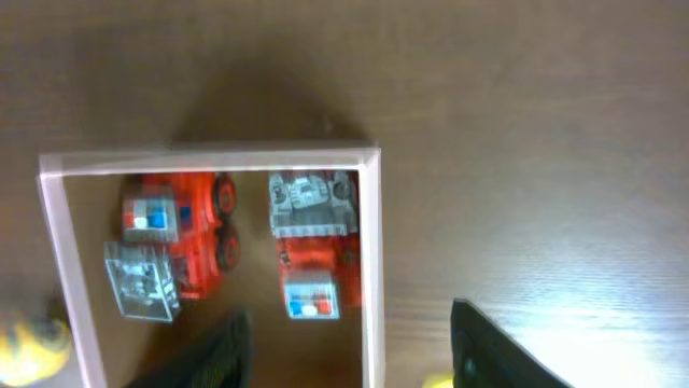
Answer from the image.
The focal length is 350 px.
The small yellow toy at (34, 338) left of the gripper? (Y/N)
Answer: Y.
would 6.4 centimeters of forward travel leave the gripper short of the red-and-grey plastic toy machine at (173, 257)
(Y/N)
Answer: Y.
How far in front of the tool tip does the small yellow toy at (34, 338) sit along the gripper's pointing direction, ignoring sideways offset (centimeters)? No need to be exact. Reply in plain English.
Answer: In the pointing direction, the distance still to close between the jaws and the small yellow toy at (34, 338) is 16 centimeters.
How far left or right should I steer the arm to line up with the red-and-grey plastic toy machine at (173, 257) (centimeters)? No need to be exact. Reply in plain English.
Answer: To line the gripper up with the red-and-grey plastic toy machine at (173, 257), it needs to move 11 centimeters to the left.
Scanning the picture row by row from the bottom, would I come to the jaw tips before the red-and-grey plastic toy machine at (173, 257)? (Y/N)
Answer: Y.
